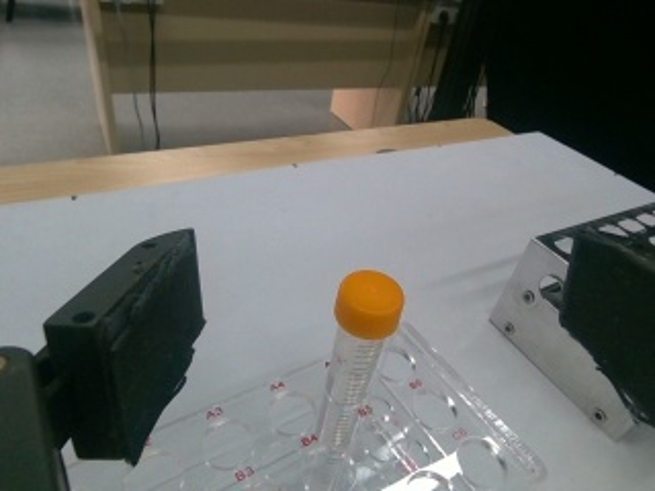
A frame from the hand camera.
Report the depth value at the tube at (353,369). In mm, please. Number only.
150
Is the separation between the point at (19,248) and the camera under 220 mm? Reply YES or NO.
NO
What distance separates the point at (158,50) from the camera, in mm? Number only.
1369
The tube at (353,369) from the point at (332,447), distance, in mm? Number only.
28
